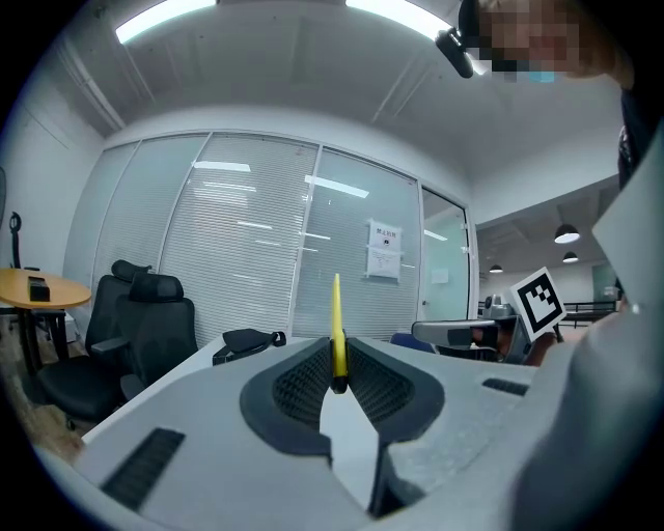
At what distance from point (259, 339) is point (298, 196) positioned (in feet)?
3.325

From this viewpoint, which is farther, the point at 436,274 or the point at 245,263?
the point at 436,274

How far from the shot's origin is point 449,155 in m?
1.734

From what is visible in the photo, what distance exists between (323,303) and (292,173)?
1.046m

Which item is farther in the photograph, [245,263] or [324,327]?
[324,327]

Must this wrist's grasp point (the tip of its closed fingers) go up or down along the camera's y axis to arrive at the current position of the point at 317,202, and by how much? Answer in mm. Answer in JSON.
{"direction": "up", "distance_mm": 529}

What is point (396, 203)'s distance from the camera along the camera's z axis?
1.361 m

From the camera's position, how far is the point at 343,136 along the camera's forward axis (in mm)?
1311

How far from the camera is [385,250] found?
125.0cm

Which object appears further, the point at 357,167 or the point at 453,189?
the point at 453,189

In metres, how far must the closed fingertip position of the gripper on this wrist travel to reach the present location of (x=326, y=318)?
1.033

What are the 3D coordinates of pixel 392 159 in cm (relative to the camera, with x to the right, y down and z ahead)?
(62.1, -111.3, 142.7)

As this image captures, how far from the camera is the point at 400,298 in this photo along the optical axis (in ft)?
4.118

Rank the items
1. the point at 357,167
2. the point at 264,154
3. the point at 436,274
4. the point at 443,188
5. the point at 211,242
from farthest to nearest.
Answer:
the point at 443,188, the point at 436,274, the point at 357,167, the point at 264,154, the point at 211,242

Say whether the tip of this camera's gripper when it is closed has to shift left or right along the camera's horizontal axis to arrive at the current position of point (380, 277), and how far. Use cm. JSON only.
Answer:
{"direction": "right", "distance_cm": 36.2}

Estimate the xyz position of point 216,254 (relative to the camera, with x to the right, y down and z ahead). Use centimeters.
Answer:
(-81.0, -6.3, 93.0)

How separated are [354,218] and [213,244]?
1.074m

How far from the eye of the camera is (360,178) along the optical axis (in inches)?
50.99

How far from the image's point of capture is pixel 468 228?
5.420 ft

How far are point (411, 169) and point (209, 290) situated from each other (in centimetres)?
217.8

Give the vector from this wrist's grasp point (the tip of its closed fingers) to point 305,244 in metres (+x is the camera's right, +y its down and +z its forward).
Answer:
(-0.213, -0.194, 0.998)

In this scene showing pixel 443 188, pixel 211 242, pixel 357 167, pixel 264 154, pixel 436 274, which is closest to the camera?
pixel 211 242

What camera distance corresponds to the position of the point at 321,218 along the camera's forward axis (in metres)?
1.161

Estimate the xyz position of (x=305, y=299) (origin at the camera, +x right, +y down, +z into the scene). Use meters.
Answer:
(-0.199, 0.248, 1.065)

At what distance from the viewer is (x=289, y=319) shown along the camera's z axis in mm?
1000

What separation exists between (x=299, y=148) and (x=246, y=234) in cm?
89.2

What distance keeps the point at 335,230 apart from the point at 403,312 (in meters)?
0.889
